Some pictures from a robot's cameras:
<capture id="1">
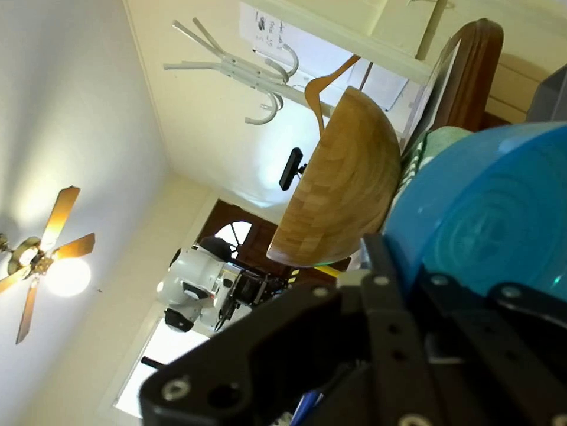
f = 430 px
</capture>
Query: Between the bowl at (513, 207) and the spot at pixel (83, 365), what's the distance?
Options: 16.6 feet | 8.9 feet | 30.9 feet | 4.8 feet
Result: 16.6 feet
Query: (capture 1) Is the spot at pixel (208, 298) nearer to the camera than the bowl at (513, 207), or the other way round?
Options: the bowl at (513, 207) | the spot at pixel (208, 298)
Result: the bowl at (513, 207)
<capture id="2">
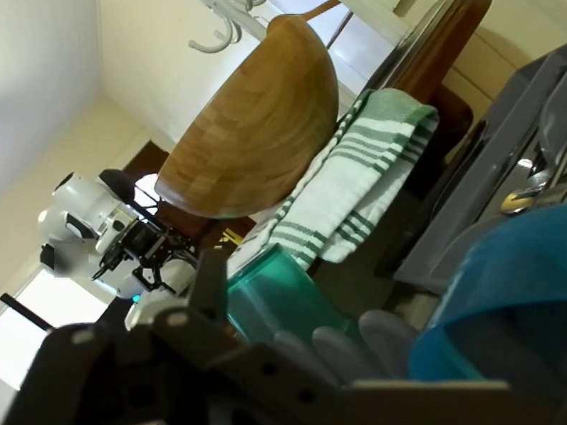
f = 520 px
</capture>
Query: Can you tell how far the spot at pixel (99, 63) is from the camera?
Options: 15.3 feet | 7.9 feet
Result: 15.3 feet
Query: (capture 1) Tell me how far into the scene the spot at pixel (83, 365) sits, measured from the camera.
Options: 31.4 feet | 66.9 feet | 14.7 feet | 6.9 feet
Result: 14.7 feet
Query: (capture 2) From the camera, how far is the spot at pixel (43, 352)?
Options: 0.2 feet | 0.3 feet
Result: 0.3 feet
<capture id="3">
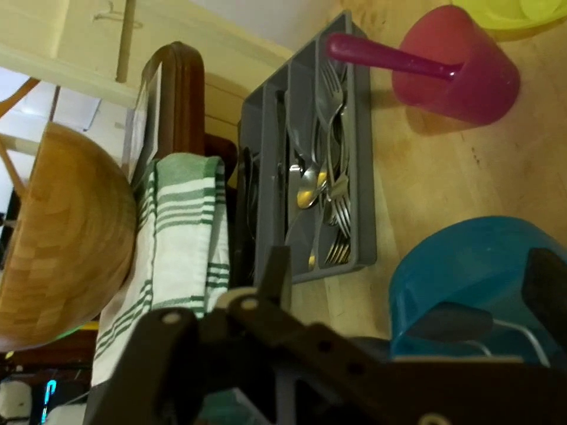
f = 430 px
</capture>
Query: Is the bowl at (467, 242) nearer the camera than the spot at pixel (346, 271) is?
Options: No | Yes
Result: Yes
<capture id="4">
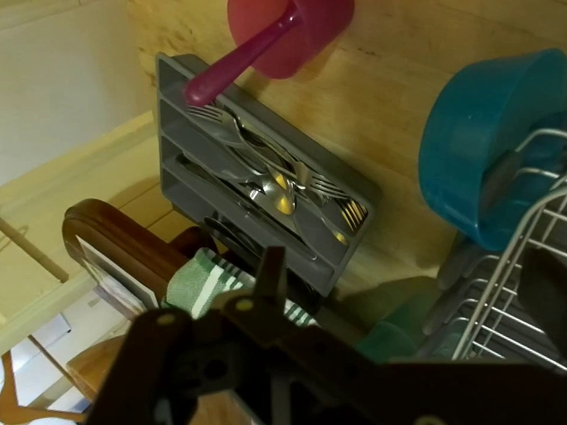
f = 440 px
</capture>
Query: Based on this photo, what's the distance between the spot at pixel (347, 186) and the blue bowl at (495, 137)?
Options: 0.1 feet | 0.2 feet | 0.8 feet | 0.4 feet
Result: 0.8 feet
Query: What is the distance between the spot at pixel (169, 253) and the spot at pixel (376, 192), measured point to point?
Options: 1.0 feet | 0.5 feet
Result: 1.0 feet
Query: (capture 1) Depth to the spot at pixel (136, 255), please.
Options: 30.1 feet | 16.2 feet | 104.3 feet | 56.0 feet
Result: 16.2 feet
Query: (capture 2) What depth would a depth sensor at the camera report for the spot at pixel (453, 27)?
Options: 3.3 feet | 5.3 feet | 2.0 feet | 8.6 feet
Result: 2.0 feet
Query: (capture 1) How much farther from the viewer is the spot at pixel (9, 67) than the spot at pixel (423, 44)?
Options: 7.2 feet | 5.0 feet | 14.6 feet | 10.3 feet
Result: 5.0 feet
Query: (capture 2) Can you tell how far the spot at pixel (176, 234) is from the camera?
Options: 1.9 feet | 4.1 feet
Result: 4.1 feet
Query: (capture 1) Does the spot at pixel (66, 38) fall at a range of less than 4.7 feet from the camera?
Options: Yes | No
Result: No
